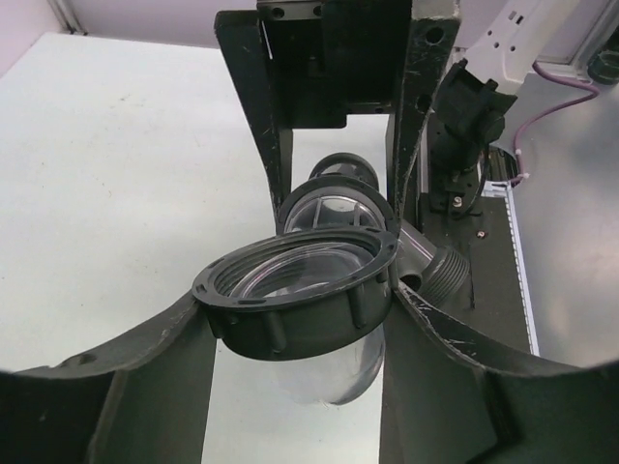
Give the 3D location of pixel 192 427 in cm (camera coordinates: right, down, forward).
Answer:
(-3.4, 5.6, 11.0)

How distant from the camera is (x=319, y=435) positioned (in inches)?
14.38

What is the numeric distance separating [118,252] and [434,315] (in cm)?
45.8

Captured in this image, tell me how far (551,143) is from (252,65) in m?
0.564

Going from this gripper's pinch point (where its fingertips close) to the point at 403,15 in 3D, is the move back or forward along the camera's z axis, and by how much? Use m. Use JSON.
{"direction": "forward", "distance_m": 0.028}

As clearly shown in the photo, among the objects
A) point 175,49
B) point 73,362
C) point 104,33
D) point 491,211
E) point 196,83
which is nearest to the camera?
point 73,362

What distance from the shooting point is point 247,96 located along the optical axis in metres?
0.196

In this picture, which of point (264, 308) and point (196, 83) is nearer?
point (264, 308)

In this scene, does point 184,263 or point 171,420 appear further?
point 184,263

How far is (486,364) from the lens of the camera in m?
0.073

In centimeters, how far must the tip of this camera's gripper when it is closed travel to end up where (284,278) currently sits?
0.9

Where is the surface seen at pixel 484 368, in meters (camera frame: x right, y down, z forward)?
(0.033, 0.025, 0.072)

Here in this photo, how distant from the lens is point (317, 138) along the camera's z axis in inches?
23.23

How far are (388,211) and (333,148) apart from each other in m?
0.393

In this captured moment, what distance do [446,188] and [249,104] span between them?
38.5 centimetres

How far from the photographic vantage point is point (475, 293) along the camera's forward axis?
1.459ft

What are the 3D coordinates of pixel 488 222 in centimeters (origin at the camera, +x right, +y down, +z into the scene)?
(23.3, -1.7, 49.8)

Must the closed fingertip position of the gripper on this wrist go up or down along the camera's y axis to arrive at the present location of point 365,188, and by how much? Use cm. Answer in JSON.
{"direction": "up", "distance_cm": 4.2}

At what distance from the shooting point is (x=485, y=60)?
41.9 centimetres

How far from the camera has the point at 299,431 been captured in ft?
1.204

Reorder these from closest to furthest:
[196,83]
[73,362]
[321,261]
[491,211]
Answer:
[73,362]
[321,261]
[491,211]
[196,83]

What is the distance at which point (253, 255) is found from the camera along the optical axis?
153 millimetres

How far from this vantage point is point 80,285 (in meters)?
0.448

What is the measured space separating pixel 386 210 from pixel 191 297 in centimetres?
11.6

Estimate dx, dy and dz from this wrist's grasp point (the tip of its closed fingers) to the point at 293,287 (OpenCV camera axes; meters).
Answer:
(-0.005, 0.002, -0.003)

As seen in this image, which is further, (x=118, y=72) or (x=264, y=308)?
(x=118, y=72)

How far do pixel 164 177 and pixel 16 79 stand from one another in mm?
372
